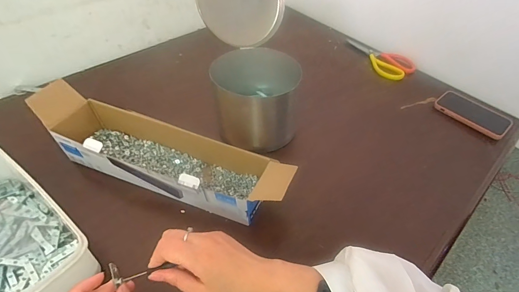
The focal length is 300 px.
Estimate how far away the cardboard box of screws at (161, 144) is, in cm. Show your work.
Edge pixels: (25, 100), (284, 196)
Actual size ≈ 42.6 cm
Apparent size = √((284 − 25)² + (196 − 100)²) = 276 px
Distance from the camera = focal length × actual size / apparent size = 300 × 42.6 / 276 = 46.3 cm
